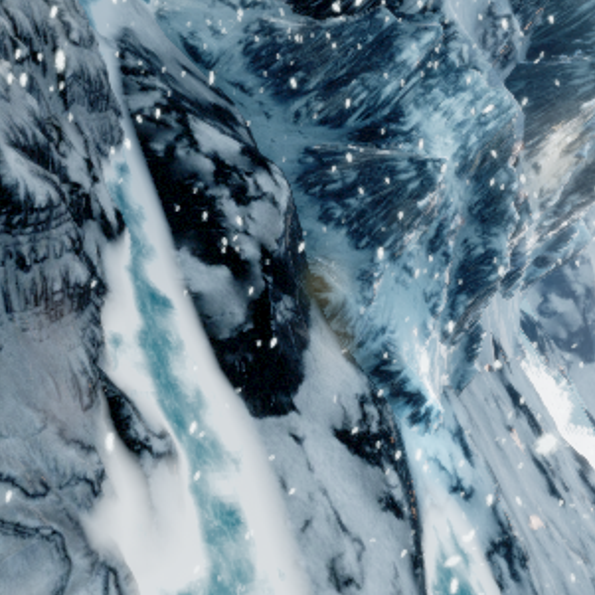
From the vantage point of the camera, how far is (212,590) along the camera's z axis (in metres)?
6.96

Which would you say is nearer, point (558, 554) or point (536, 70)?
point (558, 554)

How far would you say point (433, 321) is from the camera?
1707 cm

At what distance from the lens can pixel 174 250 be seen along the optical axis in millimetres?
9642

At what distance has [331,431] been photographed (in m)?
10.3

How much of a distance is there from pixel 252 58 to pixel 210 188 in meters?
6.44

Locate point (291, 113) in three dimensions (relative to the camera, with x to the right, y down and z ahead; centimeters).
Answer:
(-25, -435, 1557)

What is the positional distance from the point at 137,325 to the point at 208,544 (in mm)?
2917

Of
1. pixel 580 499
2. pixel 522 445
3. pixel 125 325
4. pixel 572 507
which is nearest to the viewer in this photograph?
pixel 125 325

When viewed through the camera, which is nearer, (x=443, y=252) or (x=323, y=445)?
(x=323, y=445)

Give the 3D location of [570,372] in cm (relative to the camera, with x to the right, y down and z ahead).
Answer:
(2359, 690, 5933)

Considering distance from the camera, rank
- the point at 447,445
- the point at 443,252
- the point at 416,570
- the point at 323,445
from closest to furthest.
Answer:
the point at 323,445, the point at 416,570, the point at 447,445, the point at 443,252

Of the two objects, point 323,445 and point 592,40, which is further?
point 592,40

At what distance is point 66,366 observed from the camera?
6064 mm

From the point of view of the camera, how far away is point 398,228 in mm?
15132

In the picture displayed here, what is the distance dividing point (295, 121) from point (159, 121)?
546 cm

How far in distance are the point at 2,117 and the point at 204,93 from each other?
8.06 meters

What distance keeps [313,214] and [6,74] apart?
8868 mm

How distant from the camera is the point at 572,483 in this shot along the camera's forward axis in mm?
28301

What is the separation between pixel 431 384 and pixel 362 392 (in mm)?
5738

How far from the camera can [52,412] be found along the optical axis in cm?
565

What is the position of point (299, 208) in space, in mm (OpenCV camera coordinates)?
(-51, -1922, 14265)

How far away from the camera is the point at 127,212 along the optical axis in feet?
31.0
